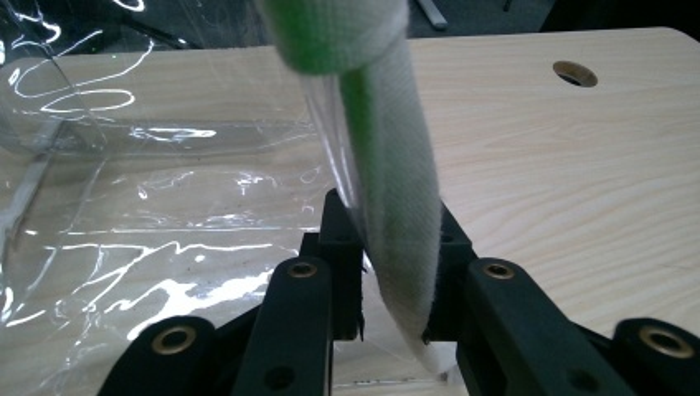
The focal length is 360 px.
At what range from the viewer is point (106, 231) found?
0.715 ft

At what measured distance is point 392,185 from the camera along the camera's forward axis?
0.065 meters

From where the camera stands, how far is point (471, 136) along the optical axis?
314mm

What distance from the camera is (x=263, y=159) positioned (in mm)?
269

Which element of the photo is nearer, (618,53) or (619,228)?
(619,228)

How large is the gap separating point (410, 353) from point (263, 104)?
0.738ft

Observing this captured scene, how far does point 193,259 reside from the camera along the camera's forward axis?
0.214m

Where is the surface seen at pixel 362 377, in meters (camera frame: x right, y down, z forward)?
(0.006, 0.094, 0.187)

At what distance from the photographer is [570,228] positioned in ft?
0.864

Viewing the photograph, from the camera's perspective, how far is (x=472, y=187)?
27.7cm

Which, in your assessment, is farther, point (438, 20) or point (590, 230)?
point (438, 20)

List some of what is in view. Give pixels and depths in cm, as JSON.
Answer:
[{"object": "white-and-green fabric strap", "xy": [388, 188], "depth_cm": 6.5}]

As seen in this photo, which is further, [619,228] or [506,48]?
[506,48]

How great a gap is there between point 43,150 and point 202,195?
0.391ft

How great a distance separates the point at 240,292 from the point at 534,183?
236 millimetres

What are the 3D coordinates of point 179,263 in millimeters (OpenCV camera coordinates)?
(-101, 38, 212)

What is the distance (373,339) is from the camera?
19.9 cm

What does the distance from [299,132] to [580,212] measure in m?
0.228
